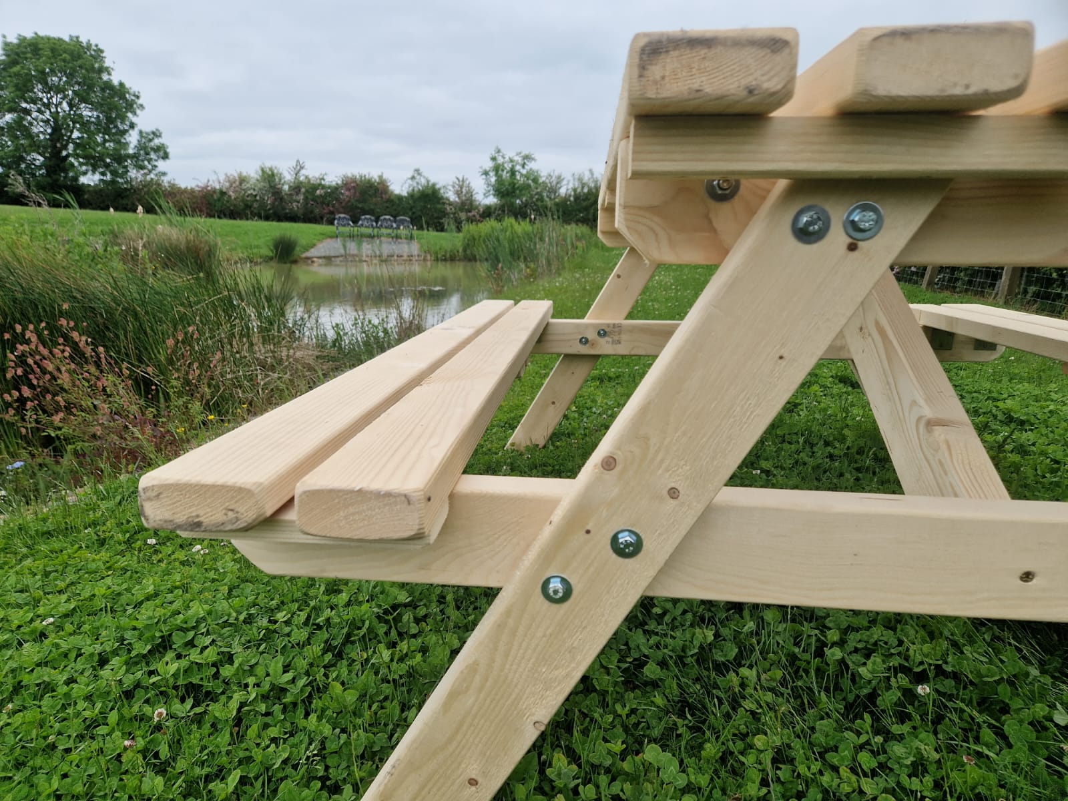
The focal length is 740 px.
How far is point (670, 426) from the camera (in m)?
0.93
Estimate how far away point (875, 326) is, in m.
1.42
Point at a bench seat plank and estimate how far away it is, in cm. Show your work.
Location: (295, 435)
Endpoints: (147, 524), (512, 304)
Apparent size = √((512 − 147)² + (524 − 304)²) = 426 px
Actual size ≈ 56.6 cm
Depth = focal length × actual size ÷ apparent size = 740 × 56.6 ÷ 426 = 98.3 cm
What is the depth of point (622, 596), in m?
0.96
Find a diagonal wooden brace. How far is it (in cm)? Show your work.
Location: (916, 402)
Endpoints: (865, 299), (964, 496)
Apparent size = √((964 − 865)² + (496 − 299)²) = 220 px
Actual size ≈ 38.2 cm
Depth = focal length × actual size ÷ apparent size = 740 × 38.2 ÷ 220 = 128.5 cm
